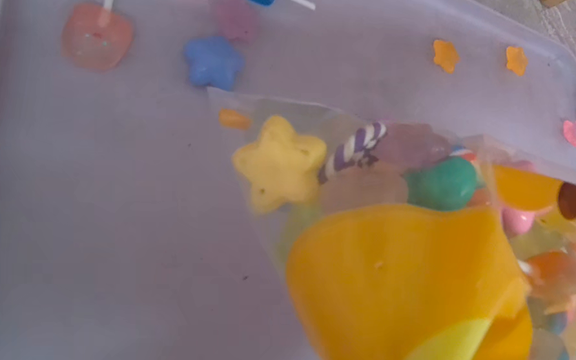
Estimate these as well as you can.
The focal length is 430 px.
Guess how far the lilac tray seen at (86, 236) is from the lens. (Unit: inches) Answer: 7.1
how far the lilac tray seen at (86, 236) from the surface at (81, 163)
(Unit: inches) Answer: 1.0
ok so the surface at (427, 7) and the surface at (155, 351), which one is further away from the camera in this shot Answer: surface at (427, 7)
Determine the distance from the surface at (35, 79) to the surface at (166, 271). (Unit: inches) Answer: 3.1
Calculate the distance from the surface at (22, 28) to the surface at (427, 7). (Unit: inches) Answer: 8.2
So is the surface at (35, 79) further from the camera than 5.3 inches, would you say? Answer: yes
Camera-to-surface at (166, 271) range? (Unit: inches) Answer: 7.5
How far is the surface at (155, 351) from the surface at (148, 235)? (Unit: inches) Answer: 1.6
